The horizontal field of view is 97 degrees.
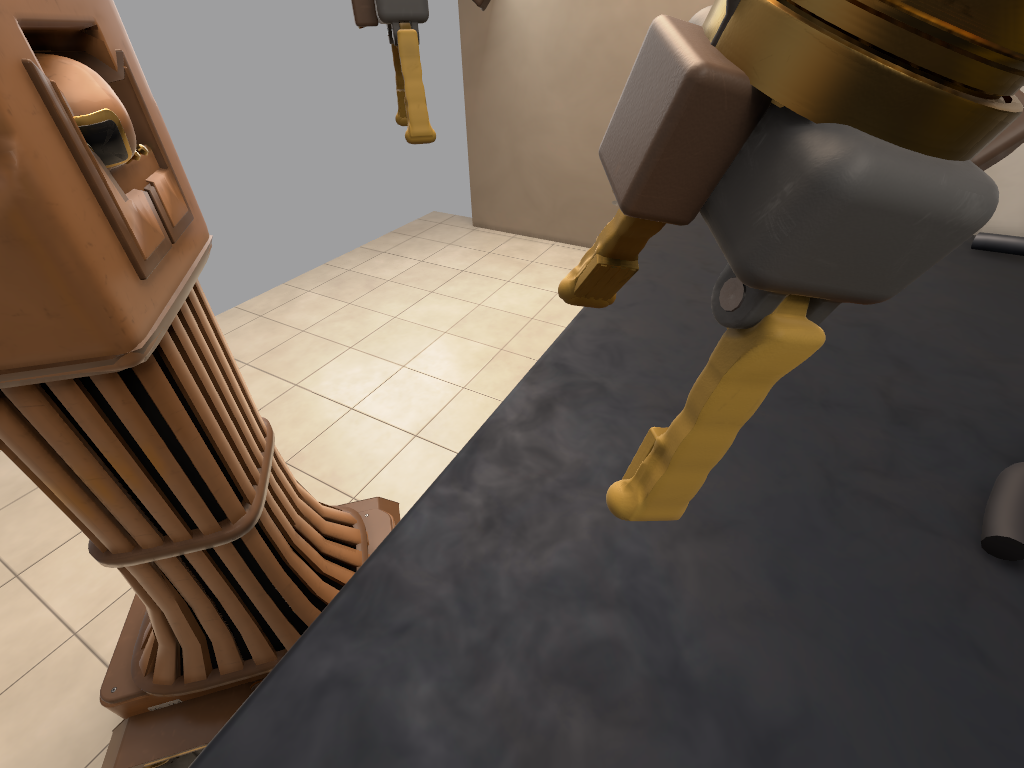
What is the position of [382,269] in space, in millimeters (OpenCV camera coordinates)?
(-757, -670, 2639)

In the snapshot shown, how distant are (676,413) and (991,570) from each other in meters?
0.308

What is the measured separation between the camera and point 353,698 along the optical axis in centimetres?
33.5

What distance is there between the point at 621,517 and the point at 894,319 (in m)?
0.846

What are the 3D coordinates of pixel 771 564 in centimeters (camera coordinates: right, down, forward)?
(23.8, 16.6, 41.4)

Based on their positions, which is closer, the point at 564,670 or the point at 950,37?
the point at 950,37

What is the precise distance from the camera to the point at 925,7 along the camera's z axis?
76mm

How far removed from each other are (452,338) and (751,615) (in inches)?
70.07

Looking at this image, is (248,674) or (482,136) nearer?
(248,674)

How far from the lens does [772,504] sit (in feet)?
1.527

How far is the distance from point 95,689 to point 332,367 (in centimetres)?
117.5

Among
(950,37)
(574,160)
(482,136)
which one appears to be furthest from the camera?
(482,136)

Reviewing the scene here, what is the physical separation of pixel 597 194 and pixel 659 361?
227.2 centimetres

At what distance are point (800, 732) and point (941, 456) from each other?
1.261ft

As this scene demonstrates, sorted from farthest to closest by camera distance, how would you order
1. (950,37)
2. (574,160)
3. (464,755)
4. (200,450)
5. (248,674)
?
(574,160) → (248,674) → (200,450) → (464,755) → (950,37)

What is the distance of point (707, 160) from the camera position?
0.349 feet

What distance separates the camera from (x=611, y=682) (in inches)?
13.44

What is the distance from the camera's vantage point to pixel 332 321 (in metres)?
2.178

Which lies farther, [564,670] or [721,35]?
[564,670]

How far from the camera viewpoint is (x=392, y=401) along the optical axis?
5.604 feet

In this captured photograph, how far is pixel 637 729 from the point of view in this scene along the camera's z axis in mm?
319

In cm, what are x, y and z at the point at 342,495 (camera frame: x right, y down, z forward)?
(-51.4, 33.8, 136.8)

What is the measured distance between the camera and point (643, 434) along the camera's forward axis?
54.7cm
